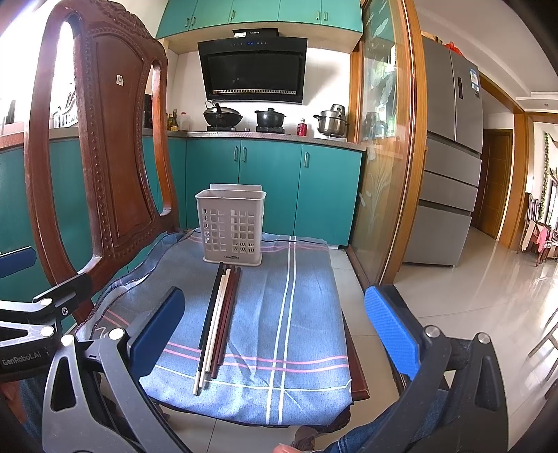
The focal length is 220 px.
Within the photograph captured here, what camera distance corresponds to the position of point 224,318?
307 mm

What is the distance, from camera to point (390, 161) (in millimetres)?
967

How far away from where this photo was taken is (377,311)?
89mm

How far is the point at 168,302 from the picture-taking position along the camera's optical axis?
0.276ft

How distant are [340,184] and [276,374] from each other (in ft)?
4.48

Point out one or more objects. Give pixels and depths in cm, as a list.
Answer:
- utensil holder (230, 227): 43.8 cm
- cloth-covered chair seat (296, 313): 32.8 cm
- chopsticks (218, 320): 30.2 cm

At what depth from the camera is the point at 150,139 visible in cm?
98.2

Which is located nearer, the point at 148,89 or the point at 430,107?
the point at 430,107

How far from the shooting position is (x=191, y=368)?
21.0 cm

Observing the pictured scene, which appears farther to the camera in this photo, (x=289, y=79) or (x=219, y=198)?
(x=289, y=79)

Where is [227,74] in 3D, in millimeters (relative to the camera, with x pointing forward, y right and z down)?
(1476, -416, -1308)

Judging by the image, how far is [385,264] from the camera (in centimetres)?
93.5

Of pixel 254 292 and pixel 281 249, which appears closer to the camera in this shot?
pixel 254 292

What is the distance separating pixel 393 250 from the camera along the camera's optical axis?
901 millimetres

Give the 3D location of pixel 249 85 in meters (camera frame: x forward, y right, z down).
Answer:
(1.566, -0.228, -1.223)

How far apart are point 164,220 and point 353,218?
134.5 cm

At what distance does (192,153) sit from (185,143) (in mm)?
94

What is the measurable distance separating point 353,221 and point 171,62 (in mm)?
2293
